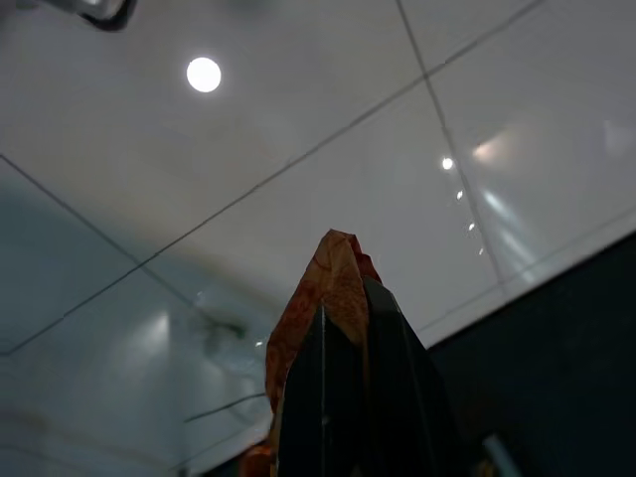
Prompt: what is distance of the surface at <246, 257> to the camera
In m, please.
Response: 0.904 meters.

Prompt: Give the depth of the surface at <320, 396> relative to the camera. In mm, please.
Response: 71 millimeters.

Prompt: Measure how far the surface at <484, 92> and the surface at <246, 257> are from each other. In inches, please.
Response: 25.0 inches.

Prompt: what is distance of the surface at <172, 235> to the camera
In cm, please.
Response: 84.6 centimeters.

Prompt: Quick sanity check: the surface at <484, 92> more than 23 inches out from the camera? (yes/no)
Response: Yes.

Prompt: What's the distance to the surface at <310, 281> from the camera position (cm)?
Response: 13.4 centimeters.

